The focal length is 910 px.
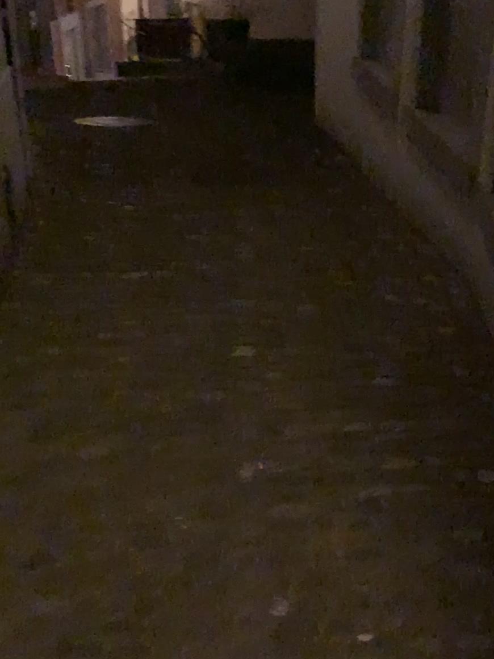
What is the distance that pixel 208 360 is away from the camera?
3268mm

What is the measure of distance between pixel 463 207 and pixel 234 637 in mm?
2602

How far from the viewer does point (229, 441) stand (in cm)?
270

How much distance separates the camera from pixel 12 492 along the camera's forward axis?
95.9 inches

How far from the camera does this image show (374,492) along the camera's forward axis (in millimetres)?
2411

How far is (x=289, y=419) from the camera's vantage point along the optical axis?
2821mm

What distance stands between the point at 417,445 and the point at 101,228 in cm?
274

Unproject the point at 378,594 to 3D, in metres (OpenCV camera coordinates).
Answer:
(0.30, 0.60, 2.01)

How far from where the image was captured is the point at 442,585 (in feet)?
6.65

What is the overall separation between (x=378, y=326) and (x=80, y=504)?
157cm

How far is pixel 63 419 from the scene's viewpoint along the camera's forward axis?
9.31 ft

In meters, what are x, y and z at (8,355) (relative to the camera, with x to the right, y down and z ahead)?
(-0.87, 0.10, 3.31)

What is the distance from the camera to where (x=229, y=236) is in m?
4.75

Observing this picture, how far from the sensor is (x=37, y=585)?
207 centimetres

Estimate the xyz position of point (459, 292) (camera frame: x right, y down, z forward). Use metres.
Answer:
(0.90, -0.16, 3.83)
